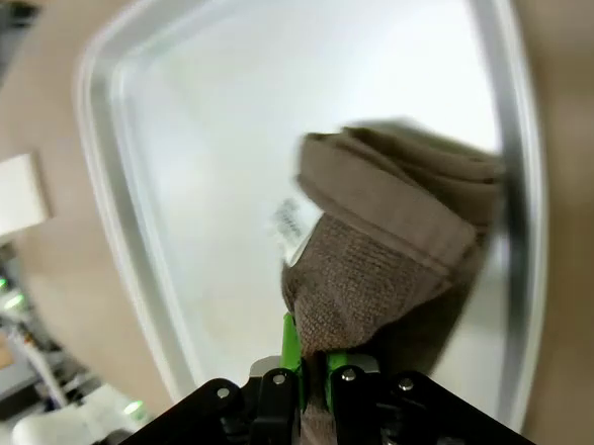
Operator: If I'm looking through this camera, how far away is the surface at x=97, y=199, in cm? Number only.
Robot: 35
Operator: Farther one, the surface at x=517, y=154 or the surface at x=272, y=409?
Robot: surface at x=517, y=154
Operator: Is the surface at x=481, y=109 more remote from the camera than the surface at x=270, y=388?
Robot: Yes.
